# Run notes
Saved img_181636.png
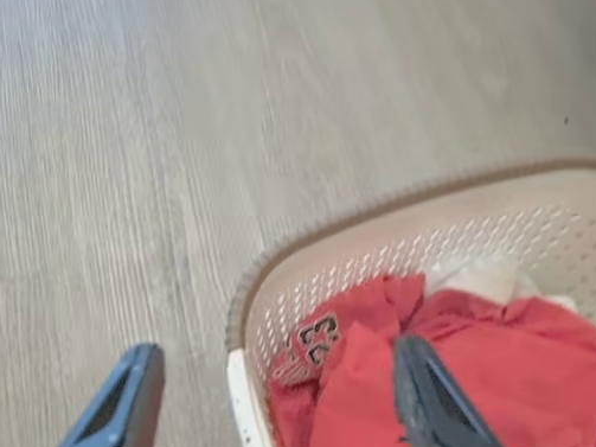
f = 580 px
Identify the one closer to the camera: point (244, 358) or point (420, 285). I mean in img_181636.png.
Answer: Point (244, 358).
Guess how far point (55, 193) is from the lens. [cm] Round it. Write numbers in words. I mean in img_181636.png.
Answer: Fifty-three centimetres.
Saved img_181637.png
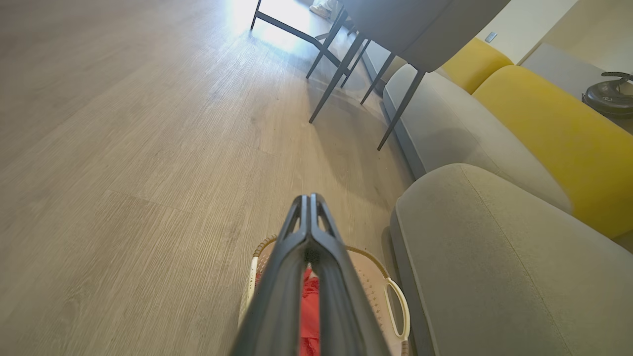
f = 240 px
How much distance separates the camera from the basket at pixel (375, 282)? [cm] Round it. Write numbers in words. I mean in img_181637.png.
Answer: Fifty-one centimetres.
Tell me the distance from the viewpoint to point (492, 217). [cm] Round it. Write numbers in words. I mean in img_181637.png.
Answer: Fifty-one centimetres.
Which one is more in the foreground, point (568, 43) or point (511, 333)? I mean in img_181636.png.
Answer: Point (511, 333).
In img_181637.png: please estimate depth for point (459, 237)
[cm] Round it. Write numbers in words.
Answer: Fifty-four centimetres.
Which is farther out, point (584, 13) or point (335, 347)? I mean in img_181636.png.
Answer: Point (584, 13).
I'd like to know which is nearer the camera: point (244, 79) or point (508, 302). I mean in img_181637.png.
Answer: Point (508, 302).
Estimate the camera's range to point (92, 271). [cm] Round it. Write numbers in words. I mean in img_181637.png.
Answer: Forty-one centimetres.
